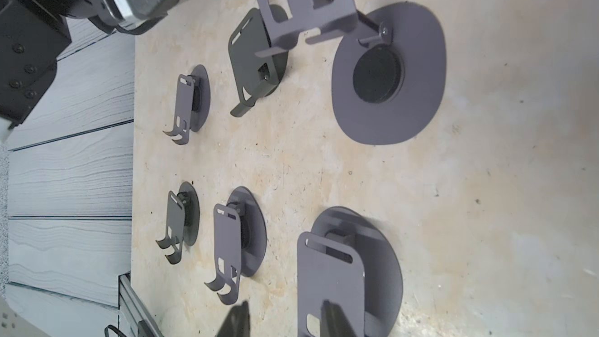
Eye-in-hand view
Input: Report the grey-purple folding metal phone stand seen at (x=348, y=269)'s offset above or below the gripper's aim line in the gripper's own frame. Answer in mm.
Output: Go 65mm down.
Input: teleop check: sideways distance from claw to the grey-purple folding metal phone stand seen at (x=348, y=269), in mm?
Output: Around 38mm right.
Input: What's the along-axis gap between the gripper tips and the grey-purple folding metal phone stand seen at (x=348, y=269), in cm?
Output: About 7.4cm along the axis.
